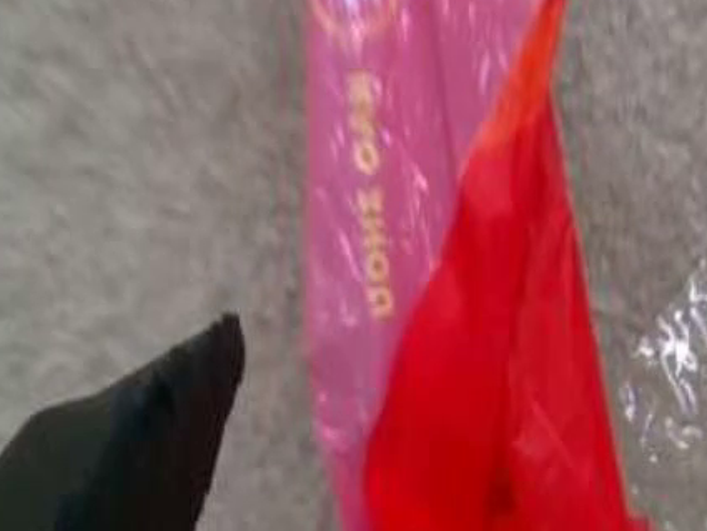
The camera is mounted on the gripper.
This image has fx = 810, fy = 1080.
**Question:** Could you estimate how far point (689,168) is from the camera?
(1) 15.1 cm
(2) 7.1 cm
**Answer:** 1

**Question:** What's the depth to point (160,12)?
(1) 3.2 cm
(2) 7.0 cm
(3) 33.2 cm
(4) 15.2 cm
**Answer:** 4

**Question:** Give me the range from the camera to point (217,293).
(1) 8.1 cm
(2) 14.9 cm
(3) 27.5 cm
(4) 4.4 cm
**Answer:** 2

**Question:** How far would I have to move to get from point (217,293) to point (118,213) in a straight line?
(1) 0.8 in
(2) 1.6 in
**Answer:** 1

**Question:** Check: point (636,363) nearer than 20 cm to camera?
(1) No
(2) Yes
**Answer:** 2

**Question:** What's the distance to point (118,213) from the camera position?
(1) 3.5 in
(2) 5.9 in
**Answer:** 2

